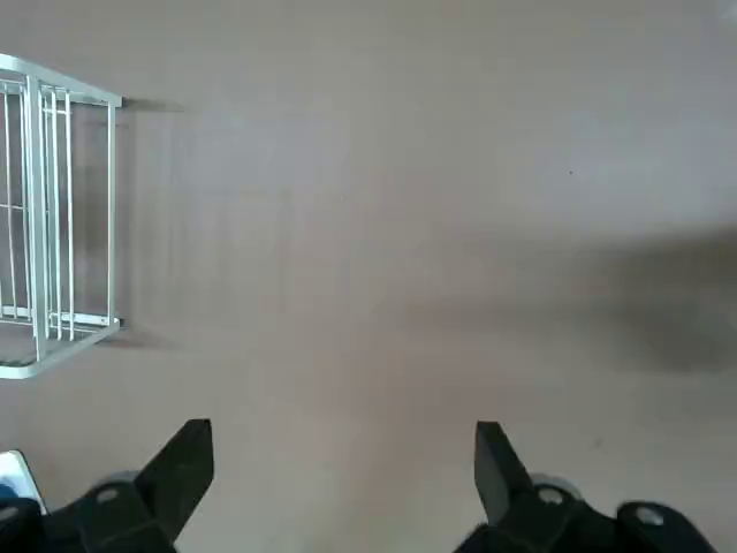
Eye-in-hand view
the point at (510, 469) distance from viewpoint = 10.9 centimeters
measured distance the point at (551, 107) to the point at (448, 27) = 16.5 centimeters
lens-to-point at (299, 122) distance = 57.8 centimeters
the point at (299, 122) ↔ the point at (510, 469) distance = 54.7 centimeters
the point at (448, 27) camera depth = 55.3 centimeters
the point at (484, 369) / the point at (192, 323) distance = 42.0 centimeters
